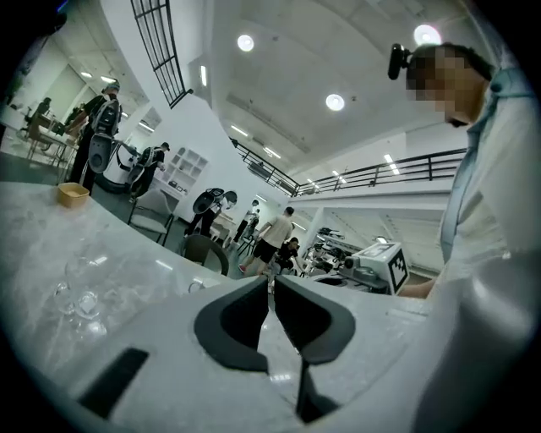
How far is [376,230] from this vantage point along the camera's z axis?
333.0 cm

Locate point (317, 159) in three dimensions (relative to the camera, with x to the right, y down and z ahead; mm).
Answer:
(2128, -2487, 5476)

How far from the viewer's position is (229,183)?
364.7 cm

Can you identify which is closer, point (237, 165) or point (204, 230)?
point (204, 230)

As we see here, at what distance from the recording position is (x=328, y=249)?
3.033 metres

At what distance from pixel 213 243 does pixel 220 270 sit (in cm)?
32.0

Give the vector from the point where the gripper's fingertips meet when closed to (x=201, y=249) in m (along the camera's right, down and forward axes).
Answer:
(-0.715, 0.312, 1.073)

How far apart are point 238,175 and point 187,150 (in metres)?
1.725

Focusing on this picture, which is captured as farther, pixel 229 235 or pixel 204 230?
pixel 229 235

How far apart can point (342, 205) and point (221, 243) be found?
3539 mm

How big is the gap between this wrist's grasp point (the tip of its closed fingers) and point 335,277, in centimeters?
13.8

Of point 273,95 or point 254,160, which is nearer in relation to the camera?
point 273,95

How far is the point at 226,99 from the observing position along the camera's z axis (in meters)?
4.539

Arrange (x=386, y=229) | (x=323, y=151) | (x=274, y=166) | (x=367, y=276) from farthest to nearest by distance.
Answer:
(x=274, y=166), (x=323, y=151), (x=386, y=229), (x=367, y=276)

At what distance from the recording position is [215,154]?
344.1 cm

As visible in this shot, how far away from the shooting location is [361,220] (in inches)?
135.88

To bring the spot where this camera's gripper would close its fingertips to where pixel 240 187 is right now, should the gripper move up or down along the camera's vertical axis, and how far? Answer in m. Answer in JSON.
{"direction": "up", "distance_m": 0.844}

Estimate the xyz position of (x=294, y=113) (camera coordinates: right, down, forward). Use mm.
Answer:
(916, -3919, 4259)

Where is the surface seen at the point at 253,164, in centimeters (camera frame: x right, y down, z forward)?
(-83.7, -225.7, 567.9)

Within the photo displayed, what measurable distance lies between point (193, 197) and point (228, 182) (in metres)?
1.087

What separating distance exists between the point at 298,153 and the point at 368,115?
11.864 feet

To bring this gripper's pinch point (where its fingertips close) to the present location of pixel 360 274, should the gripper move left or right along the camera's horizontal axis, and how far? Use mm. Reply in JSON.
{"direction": "right", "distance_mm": 127}

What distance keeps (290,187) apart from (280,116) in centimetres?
326.6

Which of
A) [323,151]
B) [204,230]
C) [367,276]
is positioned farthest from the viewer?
[323,151]

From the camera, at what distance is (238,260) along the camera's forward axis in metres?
3.486

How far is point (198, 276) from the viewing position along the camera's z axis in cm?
47.8

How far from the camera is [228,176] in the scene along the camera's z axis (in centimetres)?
362.3
